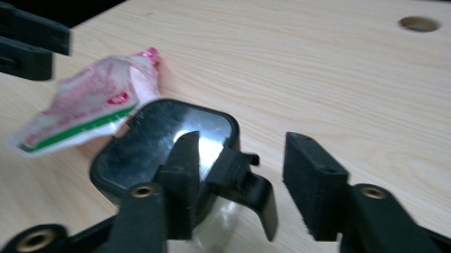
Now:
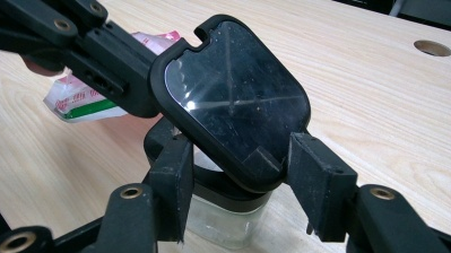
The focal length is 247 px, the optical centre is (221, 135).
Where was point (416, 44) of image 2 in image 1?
[401, 22]
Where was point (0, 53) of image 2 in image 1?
out of view
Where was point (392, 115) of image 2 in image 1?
[371, 104]
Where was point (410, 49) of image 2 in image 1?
[394, 28]
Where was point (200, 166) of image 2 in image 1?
hidden
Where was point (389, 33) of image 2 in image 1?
[372, 14]
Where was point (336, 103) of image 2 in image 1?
[312, 98]
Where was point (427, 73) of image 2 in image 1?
[411, 53]
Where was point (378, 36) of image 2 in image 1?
[360, 20]
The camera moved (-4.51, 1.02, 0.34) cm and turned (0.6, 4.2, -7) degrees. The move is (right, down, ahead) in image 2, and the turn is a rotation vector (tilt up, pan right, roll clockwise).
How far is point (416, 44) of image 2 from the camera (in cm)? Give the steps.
Match in image 1: (401, 22)
Lens distortion: small
With the camera's turn undone = (401, 22) rotated by (-0.6, -4.2, 7) degrees = (385, 51)
Disparity in x = 385 - 416 = -31 px
Pixels from centre = 385 - 221 = 164 px
Depth = (focal length * move right - pixels from centre * move ahead) / disparity = (247 * (-4.51) - 164 * 0.34) / (-31) = (-1113.97 - 55.76) / (-31) = -1169.73 / (-31) = 37.7 cm
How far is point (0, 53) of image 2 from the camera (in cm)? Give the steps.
Match in image 1: out of view, so can't triangulate
Depth by eye ≈ 34.1 cm
